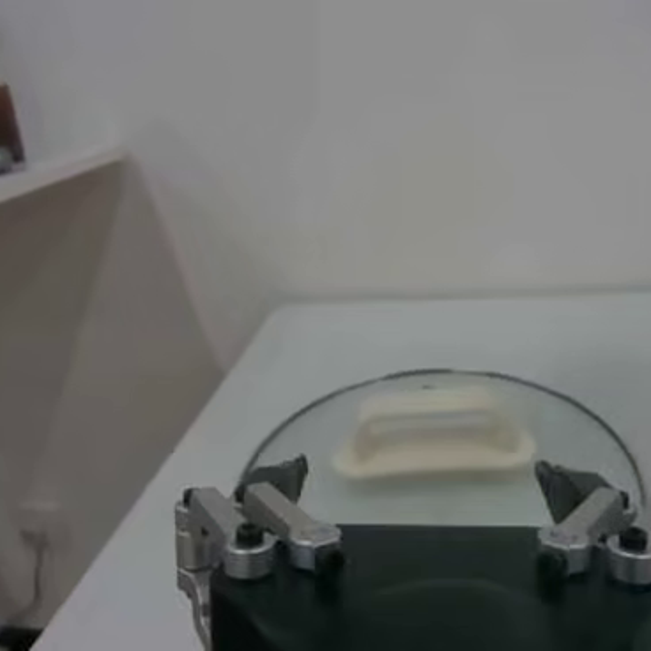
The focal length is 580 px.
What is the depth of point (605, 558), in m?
0.15
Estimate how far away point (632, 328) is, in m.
0.59
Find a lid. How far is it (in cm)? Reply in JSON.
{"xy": [421, 444], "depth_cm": 39.4}
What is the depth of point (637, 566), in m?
0.14
